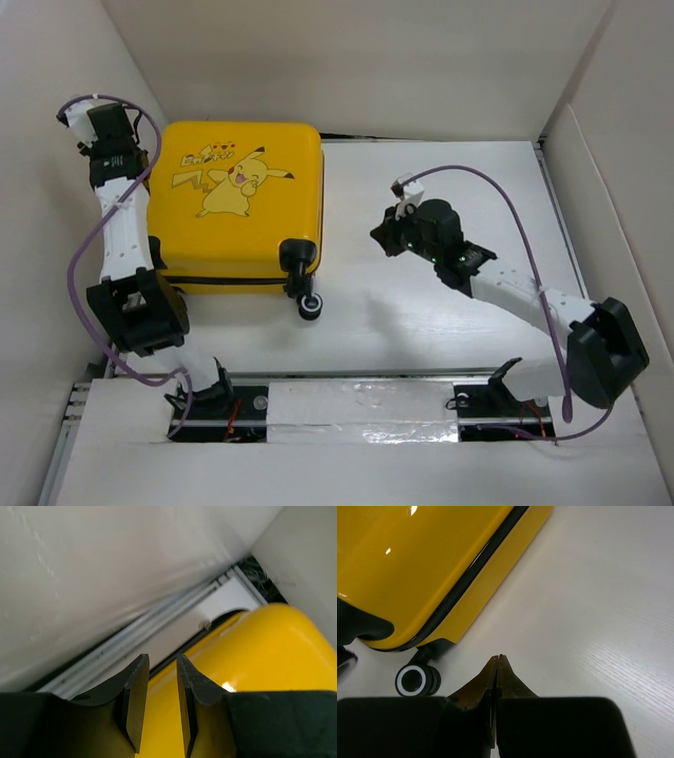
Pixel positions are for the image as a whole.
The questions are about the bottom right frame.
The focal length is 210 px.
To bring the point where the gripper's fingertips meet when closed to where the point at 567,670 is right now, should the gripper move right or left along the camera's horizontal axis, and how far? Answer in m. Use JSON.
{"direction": "right", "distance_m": 0.094}

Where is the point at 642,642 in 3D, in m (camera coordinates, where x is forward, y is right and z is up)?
(0.291, 0.192, -0.012)

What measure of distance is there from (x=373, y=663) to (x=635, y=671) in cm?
45.0

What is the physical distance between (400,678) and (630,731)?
32.9cm

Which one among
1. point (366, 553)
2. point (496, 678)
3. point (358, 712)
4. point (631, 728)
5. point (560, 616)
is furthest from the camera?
point (560, 616)

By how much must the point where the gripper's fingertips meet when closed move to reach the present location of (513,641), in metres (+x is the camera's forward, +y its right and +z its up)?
(0.192, 0.017, 0.006)

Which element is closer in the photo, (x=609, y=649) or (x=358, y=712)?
(x=358, y=712)

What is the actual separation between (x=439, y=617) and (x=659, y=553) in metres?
0.346

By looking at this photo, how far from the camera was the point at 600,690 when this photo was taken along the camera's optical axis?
11.29 inches

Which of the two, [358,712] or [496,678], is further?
[496,678]

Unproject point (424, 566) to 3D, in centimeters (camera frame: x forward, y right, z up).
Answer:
(20.0, -7.9, 6.6)

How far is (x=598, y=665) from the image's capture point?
0.297 m

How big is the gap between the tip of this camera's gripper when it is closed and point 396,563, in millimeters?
128

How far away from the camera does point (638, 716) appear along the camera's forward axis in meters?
0.266

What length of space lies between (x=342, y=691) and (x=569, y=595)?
0.460 m

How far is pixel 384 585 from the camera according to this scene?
185 mm

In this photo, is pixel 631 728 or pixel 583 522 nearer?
pixel 631 728

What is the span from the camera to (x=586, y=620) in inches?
12.66

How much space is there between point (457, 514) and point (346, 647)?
1.307 feet

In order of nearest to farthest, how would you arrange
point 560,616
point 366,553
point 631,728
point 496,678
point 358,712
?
point 358,712
point 496,678
point 366,553
point 631,728
point 560,616

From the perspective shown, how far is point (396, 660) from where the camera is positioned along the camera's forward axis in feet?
1.277

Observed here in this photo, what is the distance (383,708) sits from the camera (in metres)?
0.033

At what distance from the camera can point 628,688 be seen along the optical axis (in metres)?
0.278

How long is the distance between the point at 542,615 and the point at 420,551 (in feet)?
0.690

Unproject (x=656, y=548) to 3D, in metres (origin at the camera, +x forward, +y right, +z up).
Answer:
(0.327, 0.238, 0.137)

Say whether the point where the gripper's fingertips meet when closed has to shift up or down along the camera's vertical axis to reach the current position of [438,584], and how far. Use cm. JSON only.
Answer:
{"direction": "up", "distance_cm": 7.2}

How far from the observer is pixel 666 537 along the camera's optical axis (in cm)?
32.8
